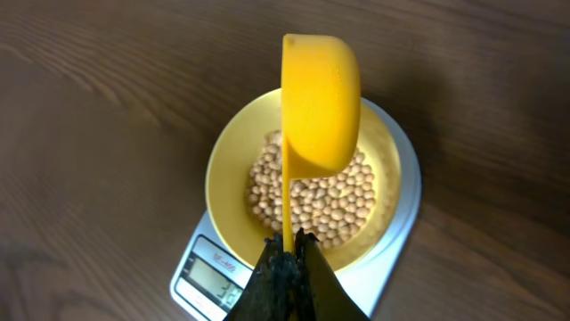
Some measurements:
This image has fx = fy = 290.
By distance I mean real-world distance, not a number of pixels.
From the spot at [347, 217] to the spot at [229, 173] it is 0.09 meters.
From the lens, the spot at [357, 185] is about 0.20 meters away.
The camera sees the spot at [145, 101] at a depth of 0.35 meters.
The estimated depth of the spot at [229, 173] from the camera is 0.20 meters.
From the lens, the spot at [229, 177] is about 0.20 meters away.
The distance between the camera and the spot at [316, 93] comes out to 0.10 meters.
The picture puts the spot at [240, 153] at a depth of 0.21 meters.
